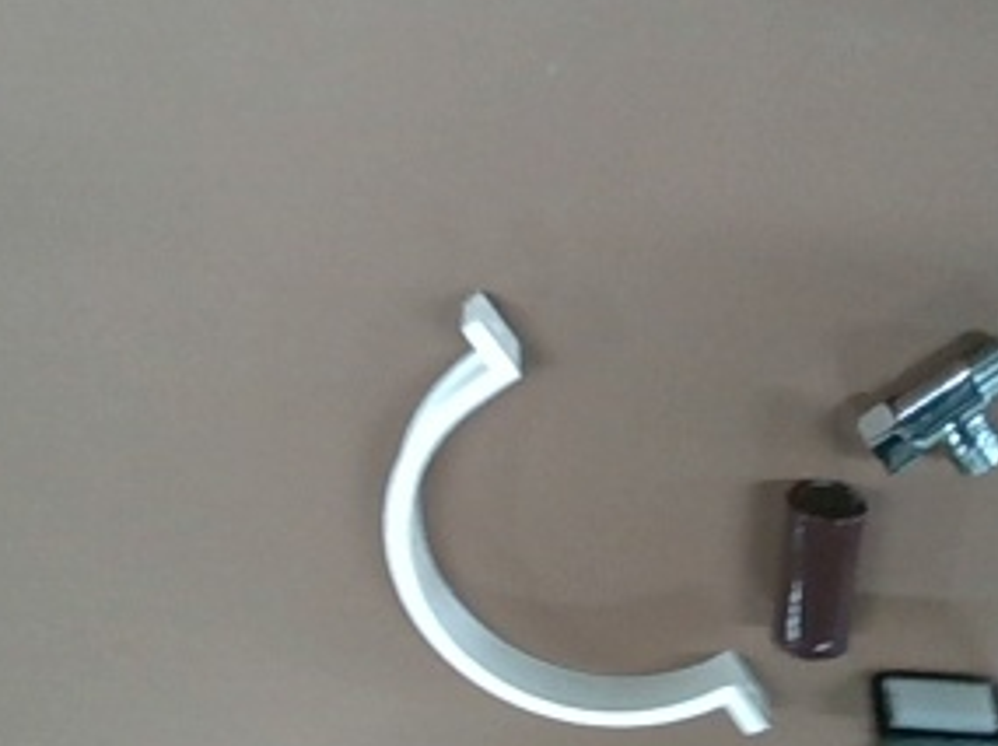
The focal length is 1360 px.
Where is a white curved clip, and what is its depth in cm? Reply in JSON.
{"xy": [562, 695], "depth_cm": 52.8}
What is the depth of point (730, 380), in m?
0.488
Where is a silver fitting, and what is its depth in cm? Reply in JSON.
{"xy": [936, 415], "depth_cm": 47.1}
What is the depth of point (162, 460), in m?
0.515
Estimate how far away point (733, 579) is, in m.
0.522
